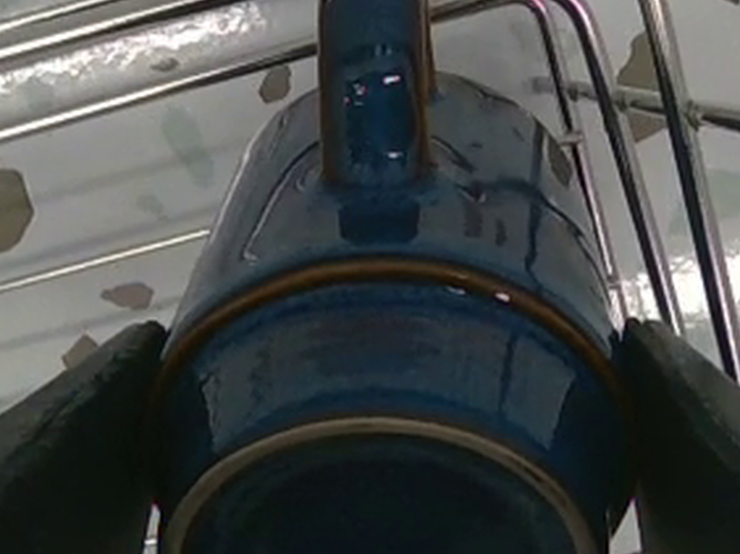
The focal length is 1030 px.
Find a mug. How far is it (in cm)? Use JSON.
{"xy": [392, 447], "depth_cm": 10.6}
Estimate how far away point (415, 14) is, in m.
0.136
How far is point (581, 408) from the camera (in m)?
0.117
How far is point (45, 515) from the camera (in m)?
0.096
